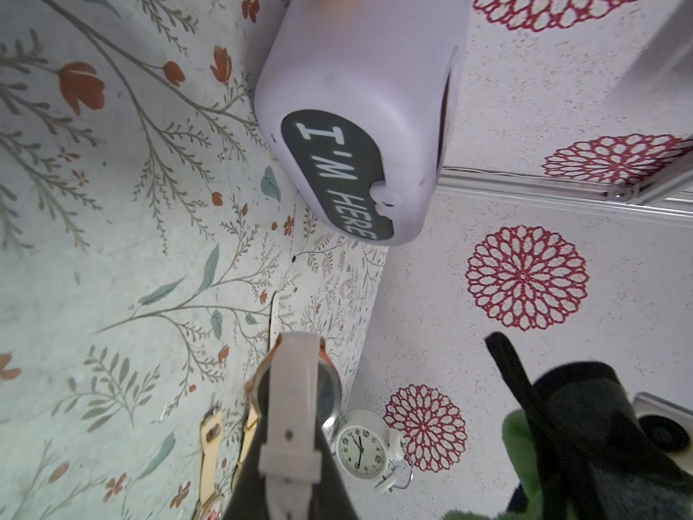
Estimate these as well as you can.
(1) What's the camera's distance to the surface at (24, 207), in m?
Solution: In this image, the depth of the surface at (24, 207) is roughly 0.083 m.
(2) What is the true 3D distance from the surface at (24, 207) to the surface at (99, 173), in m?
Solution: Going straight from the surface at (24, 207) to the surface at (99, 173) covers 0.027 m.
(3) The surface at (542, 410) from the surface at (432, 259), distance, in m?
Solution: The distance separating the surface at (542, 410) and the surface at (432, 259) is roughly 0.592 m.
